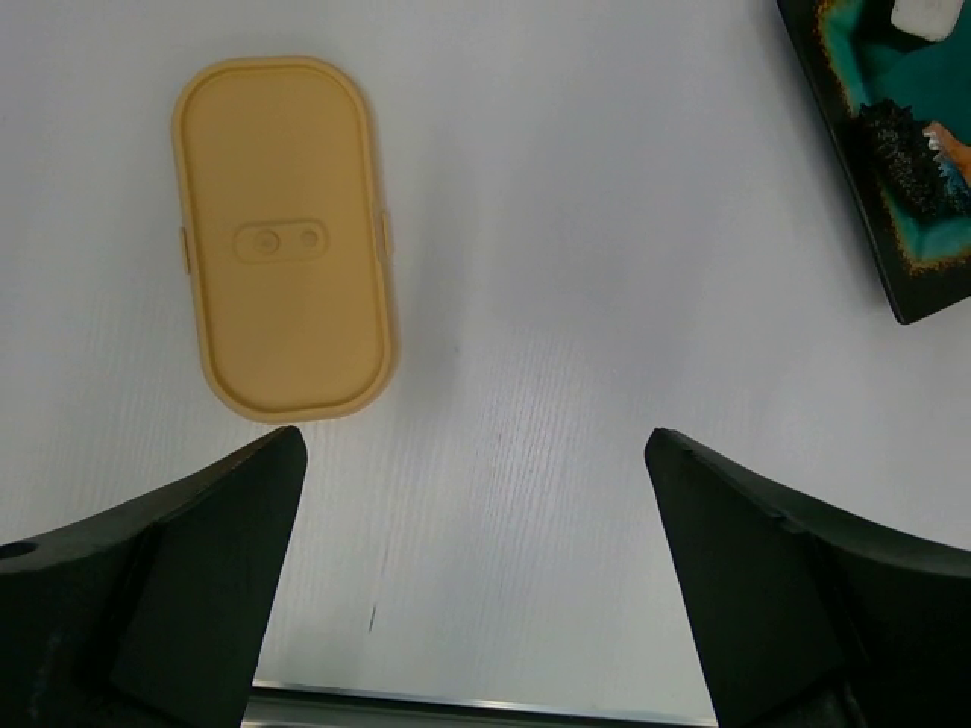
If a plan requires the lid to be left of the gripper in the camera view, is that requirement met?
A: no B: yes
B
If the gripper pulled the lid sideways toward itself, which way would the lid slide, left or right, from the camera's view?
A: left B: right
B
To move the teal plate located at (857,61) farther from the frame's centre, would a left or right pan of the camera help?
A: right B: left
B
